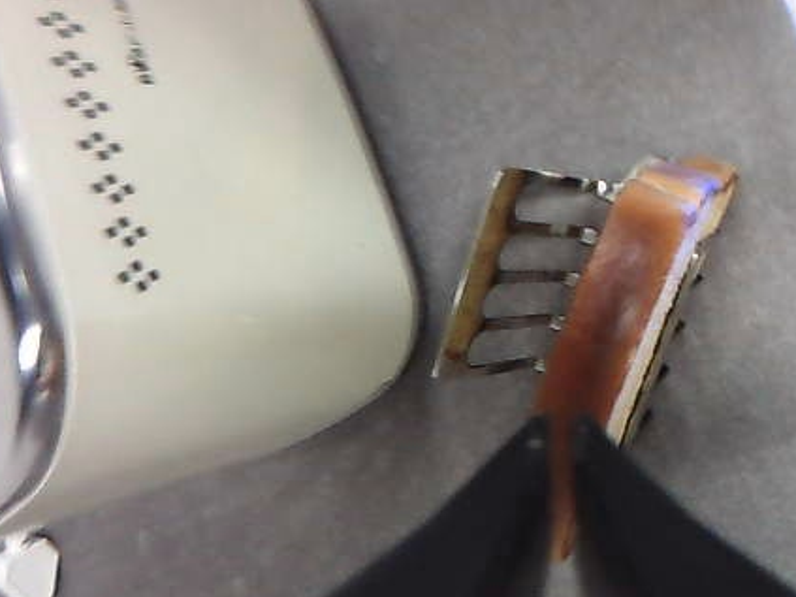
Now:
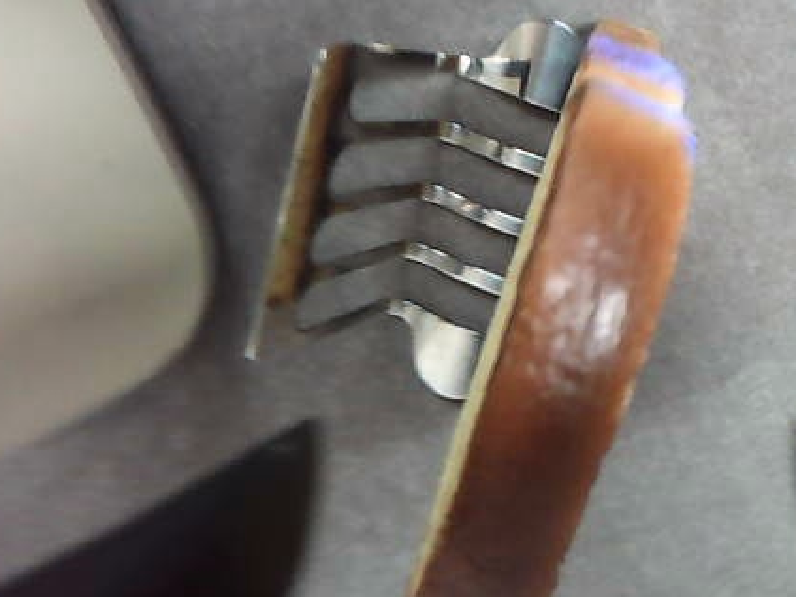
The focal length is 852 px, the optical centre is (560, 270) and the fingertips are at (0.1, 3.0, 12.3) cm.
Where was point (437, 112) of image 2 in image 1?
[580, 220]
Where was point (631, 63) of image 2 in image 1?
[674, 174]
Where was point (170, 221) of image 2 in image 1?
[391, 289]
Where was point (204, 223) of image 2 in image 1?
[415, 295]
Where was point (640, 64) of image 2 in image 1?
[684, 176]
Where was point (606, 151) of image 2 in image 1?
[630, 216]
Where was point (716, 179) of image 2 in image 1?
[783, 276]
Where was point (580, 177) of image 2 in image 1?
[612, 230]
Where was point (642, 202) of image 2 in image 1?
[653, 247]
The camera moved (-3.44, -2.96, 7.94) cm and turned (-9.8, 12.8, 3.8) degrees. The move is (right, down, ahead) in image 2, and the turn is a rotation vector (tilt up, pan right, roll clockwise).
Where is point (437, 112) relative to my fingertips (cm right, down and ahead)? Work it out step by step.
Same point in image 1: (580, 220)
Lens distortion: small
Without the rotation = (580, 220) rotated by (9.8, -12.8, -3.8) degrees = (376, 73)
Disparity in x = 376 − 437 = -61 px
Pixels from centre = 376 − 560 = -184 px
Depth = (focal length × move right − pixels from centre × move ahead) / disparity = (852 × (-3.44) − (-184) × 7.94) / (-61) = (-2930.88 − (-1460.96)) / (-61) = -1469.92 / (-61) = 24.1 cm
Right of the camera = (x − centre x) × depth / focal length = (437 − 560) × 24.1 / 852 = -3.5 cm
Down from the camera = (y − centre y) × depth / focal length = (112 − 270) × 24.1 / 852 = -4.5 cm
Offset = (right, down, depth) − fingertips = (-3.5, -4.5, 24.1) − (0.1, 3.0, 12.3) = (-3.6, -7.5, 11.8) cm
Would closing now pinch that exact spot? no
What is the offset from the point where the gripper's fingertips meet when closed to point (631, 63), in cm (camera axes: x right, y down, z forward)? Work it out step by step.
Same point in image 1: (674, 174)
Lens distortion: small
Without the rotation = (674, 174) rotated by (9.8, -12.8, -3.8) degrees = (471, 21)
Disparity in x = 471 − 631 = -160 px
Pixels from centre = 471 − 560 = -89 px
Depth = (focal length × move right − pixels from centre × move ahead) / disparity = (852 × (-3.44) − (-89) × 7.94) / (-160) = (-2930.88 − (-706.66)) / (-160) = -2224.22 / (-160) = 13.9 cm
Right of the camera = (x − centre x) × depth / focal length = (631 − 560) × 13.9 / 852 = 1.2 cm
Down from the camera = (y − centre y) × depth / focal length = (63 − 270) × 13.9 / 852 = -3.4 cm
Offset = (right, down, depth) − fingertips = (1.2, -3.4, 13.9) − (0.1, 3.0, 12.3) = (1.1, -6.4, 1.6) cm
Would closing now pinch that exact spot? no
